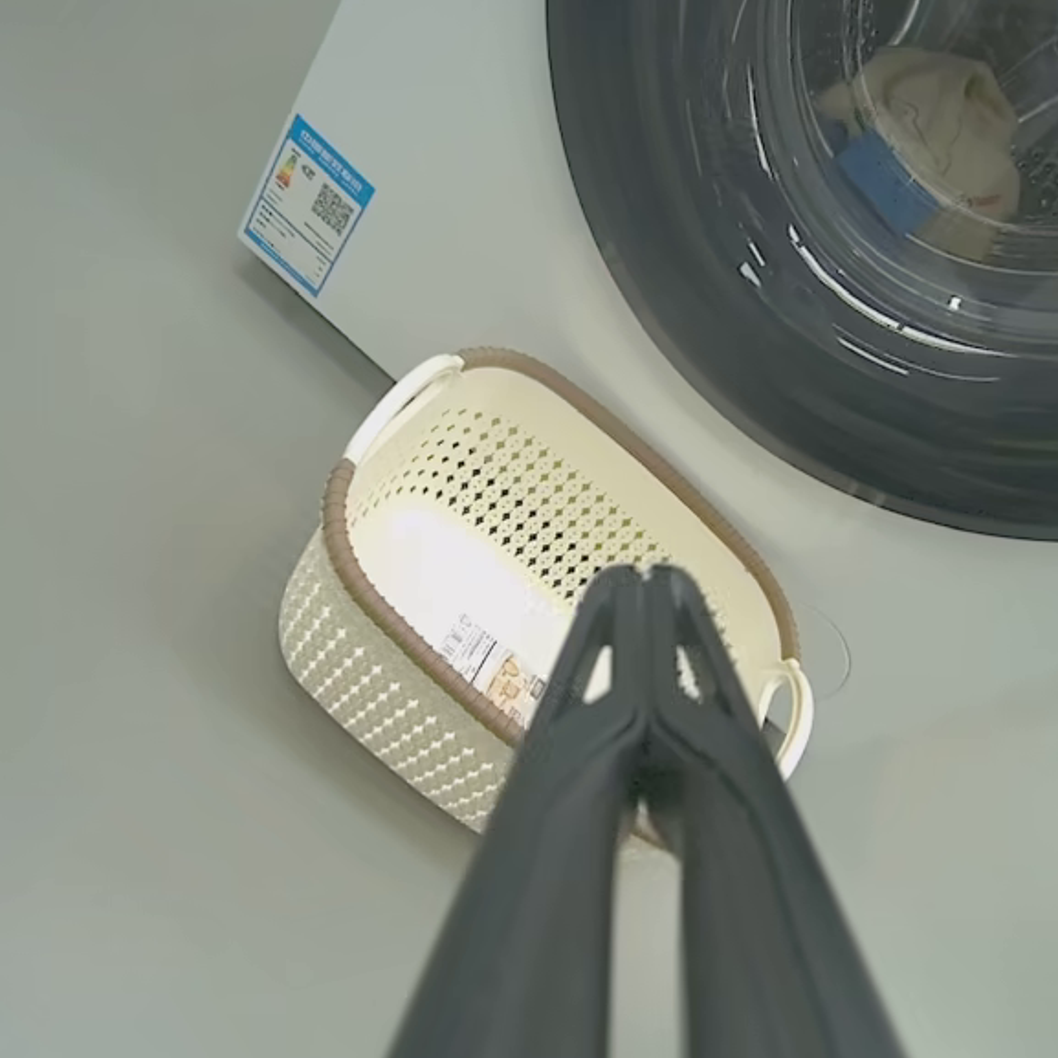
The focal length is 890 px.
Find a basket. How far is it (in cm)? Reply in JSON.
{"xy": [499, 490], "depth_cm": 60.1}
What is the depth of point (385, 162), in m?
0.528
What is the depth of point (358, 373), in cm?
64.1
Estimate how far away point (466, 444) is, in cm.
57.5
